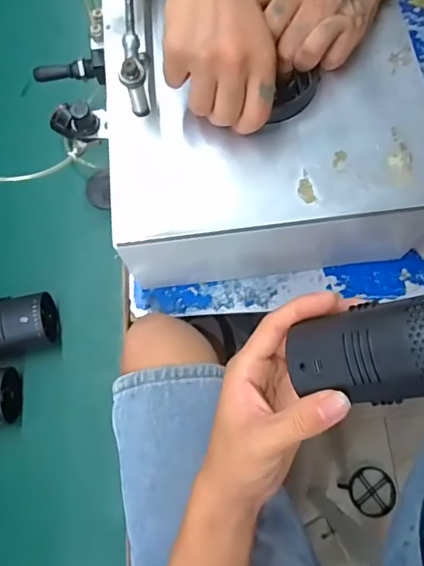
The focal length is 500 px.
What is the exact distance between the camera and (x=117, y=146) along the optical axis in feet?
1.488

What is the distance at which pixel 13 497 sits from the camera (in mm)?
525

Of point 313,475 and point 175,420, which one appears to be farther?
point 313,475

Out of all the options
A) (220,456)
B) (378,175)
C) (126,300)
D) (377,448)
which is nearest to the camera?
(220,456)

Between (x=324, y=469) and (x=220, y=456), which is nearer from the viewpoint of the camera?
(x=220, y=456)

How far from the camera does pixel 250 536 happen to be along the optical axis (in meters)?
0.350

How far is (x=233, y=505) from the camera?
1.104 ft

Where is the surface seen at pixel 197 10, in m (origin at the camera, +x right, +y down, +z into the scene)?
(-0.011, -0.210, 0.369)

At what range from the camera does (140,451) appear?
44.8 centimetres

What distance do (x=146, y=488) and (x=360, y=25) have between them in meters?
0.448

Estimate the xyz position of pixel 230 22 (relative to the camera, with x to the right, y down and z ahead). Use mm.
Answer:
(15, -203, 373)

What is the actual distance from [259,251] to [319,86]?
19.5cm

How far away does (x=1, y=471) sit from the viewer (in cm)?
52.6

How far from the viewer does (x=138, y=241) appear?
0.432m

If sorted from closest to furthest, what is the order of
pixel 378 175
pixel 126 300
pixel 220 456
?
pixel 220 456, pixel 378 175, pixel 126 300

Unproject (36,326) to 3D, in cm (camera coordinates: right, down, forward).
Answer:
(-17.2, 4.2, 49.9)

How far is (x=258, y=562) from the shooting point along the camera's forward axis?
43.6 centimetres

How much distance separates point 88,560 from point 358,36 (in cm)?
56.0

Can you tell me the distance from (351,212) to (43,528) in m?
0.427

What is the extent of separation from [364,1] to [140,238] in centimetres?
29.7

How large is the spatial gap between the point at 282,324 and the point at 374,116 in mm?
240

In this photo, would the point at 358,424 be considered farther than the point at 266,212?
Yes

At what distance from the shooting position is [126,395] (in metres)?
0.462
